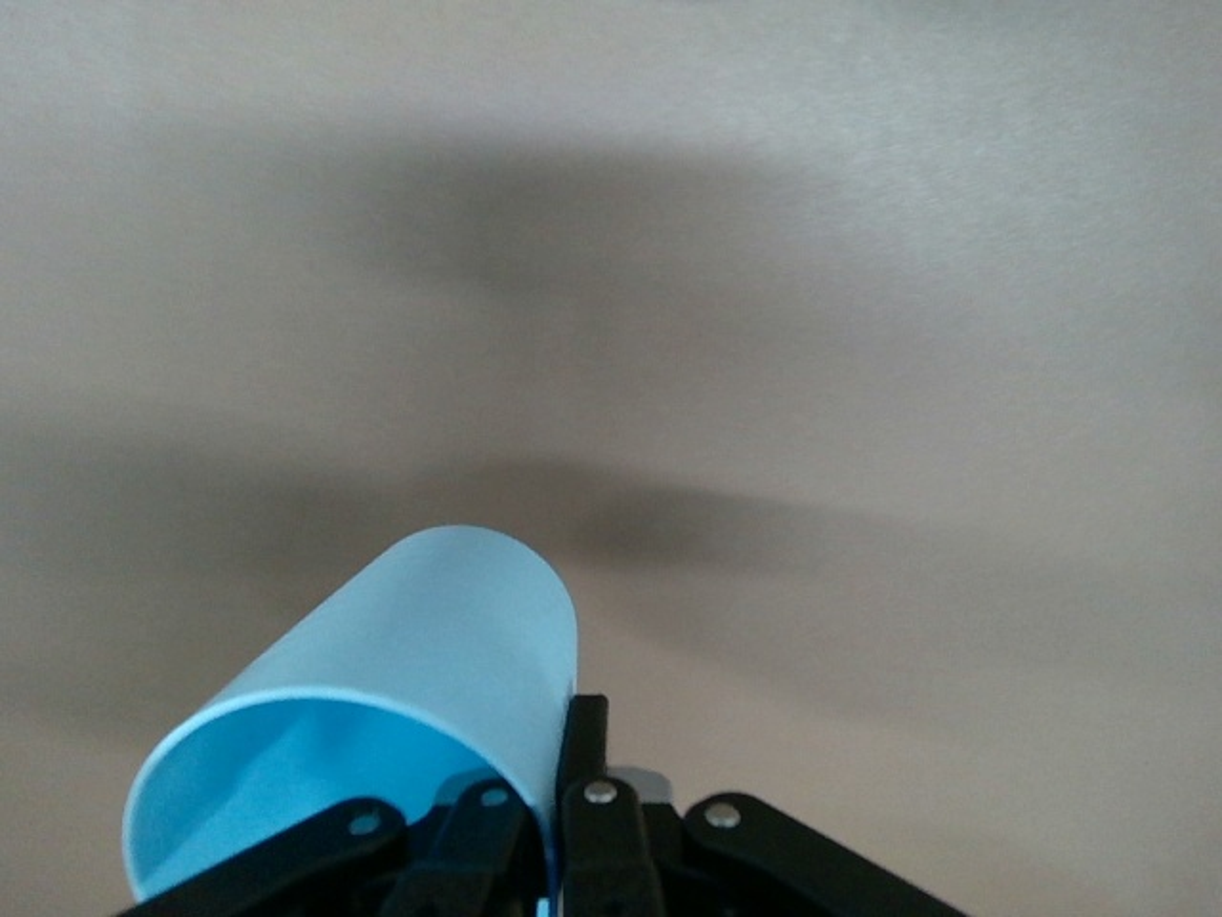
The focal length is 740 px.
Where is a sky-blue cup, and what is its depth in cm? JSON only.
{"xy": [430, 673], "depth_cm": 12.2}
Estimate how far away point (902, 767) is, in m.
0.264
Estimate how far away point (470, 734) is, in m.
0.115
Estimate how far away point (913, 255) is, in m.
0.200
